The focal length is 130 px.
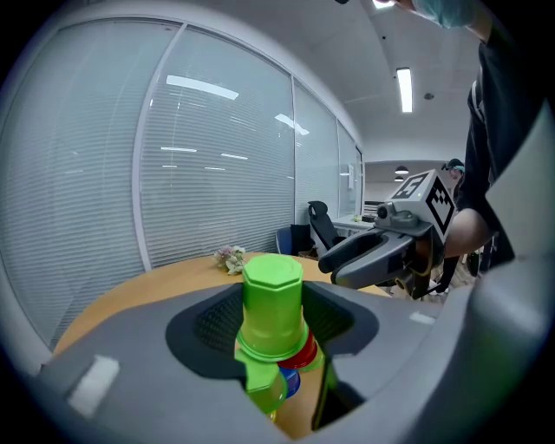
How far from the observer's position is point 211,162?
2.151 ft

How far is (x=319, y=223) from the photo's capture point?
112.9cm

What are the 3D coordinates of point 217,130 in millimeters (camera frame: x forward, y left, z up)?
(642, 342, 530)

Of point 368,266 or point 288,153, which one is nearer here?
point 368,266

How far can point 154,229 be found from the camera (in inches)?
19.73

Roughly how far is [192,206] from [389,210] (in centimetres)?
76.4

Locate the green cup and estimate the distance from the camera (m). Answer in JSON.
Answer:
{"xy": [272, 303], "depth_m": 0.084}

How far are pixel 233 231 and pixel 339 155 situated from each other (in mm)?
1981

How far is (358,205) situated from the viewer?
3035 millimetres

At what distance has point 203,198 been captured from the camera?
2.153ft

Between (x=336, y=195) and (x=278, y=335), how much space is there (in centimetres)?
202.6

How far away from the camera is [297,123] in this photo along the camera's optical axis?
108.3 centimetres

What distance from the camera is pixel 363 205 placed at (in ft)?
11.05

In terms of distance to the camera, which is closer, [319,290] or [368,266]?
[319,290]

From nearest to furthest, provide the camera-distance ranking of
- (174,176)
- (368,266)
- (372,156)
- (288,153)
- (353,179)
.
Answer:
(368,266)
(174,176)
(288,153)
(353,179)
(372,156)

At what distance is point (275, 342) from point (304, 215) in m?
1.25

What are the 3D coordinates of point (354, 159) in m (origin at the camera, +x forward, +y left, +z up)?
(2.457, -1.713, 1.349)

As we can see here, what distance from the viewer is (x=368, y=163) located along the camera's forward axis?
10.938ft
